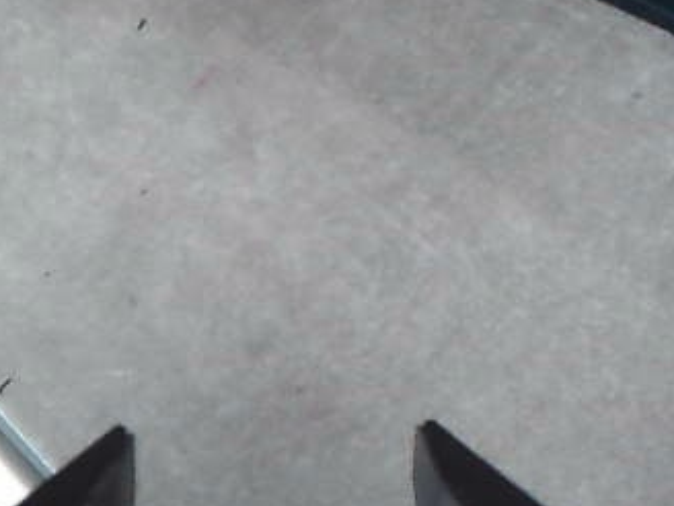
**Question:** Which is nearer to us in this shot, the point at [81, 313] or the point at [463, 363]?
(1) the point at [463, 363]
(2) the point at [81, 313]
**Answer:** (1) the point at [463, 363]

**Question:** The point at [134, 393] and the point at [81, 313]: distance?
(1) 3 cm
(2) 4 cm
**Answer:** (2) 4 cm

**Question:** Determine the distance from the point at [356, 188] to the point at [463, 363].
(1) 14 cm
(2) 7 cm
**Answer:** (2) 7 cm

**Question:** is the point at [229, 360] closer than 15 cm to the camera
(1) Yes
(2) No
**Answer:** (2) No

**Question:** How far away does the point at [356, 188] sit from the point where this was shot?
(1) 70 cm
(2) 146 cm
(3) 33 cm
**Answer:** (3) 33 cm

